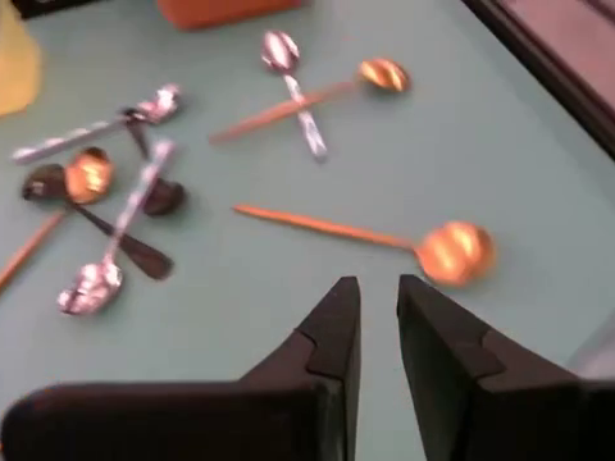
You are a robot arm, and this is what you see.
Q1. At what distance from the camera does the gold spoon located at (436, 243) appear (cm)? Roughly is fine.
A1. 29 cm

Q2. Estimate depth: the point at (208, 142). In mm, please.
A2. 401 mm

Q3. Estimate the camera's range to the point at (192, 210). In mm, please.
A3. 359 mm

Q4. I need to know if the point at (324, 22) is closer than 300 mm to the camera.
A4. no

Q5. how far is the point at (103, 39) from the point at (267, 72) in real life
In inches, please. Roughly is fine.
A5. 9 in

